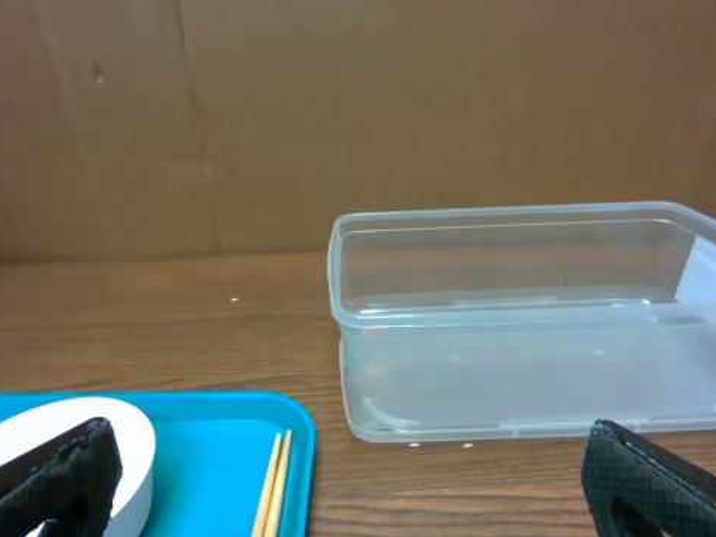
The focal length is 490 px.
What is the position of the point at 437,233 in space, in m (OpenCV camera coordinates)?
(0.071, -0.032, 0.440)

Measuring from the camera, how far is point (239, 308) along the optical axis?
1.686 feet

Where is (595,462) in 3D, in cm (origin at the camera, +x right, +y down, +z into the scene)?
(4.4, 3.6, 9.2)

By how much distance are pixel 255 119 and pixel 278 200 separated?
0.101 metres

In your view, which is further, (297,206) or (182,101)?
(297,206)

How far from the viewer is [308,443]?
317 mm

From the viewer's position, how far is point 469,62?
1.771ft

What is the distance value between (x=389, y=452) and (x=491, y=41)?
440 millimetres

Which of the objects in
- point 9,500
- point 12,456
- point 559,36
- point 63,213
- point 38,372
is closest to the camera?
point 9,500

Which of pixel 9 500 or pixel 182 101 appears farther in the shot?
pixel 182 101

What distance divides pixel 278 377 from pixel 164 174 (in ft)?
1.054

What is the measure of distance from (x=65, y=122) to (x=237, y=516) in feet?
1.621

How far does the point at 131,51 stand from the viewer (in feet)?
1.709

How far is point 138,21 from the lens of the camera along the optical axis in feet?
1.666

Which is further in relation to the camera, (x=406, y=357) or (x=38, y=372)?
(x=38, y=372)

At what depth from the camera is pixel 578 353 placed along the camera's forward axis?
0.990 ft

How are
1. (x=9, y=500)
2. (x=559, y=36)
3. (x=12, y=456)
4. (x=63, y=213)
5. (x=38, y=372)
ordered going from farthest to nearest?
(x=63, y=213) → (x=559, y=36) → (x=38, y=372) → (x=12, y=456) → (x=9, y=500)

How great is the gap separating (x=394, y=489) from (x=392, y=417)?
4.6 cm

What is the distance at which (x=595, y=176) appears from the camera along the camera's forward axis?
606 mm

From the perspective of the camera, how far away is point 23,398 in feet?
1.198

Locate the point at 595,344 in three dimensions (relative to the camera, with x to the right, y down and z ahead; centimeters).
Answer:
(14.4, 4.6, 29.7)

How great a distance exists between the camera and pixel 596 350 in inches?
11.81

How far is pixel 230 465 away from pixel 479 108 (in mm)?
458
